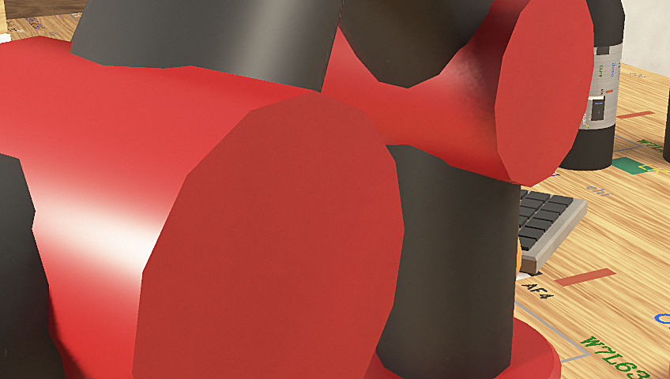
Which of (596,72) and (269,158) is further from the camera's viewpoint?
(596,72)

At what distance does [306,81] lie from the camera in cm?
28.4

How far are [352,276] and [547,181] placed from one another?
663 millimetres

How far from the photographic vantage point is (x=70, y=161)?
0.743ft

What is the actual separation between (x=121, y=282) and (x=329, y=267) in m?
0.06

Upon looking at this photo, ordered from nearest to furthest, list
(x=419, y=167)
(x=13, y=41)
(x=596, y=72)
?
(x=13, y=41)
(x=419, y=167)
(x=596, y=72)

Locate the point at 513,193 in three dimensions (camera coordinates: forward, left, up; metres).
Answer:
(0.496, -0.087, -0.002)

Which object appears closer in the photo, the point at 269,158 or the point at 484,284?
the point at 269,158

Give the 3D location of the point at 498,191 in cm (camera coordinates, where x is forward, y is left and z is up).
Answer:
(48.7, -7.9, -0.1)

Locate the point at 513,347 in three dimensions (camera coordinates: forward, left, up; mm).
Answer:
(554, -98, -87)

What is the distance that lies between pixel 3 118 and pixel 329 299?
3.62 inches

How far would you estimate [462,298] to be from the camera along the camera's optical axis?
1.640ft

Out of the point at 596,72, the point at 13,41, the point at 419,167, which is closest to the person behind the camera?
the point at 13,41

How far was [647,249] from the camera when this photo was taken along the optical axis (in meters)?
0.76

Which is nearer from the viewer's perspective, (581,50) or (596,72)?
(581,50)

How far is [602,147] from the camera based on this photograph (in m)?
0.92

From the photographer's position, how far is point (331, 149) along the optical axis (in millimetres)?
243

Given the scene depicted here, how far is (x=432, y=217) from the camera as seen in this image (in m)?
0.49

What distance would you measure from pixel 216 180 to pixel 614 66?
2.437ft

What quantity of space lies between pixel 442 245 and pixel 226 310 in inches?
10.83

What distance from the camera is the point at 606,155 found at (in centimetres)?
92.6

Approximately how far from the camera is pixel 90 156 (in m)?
0.22
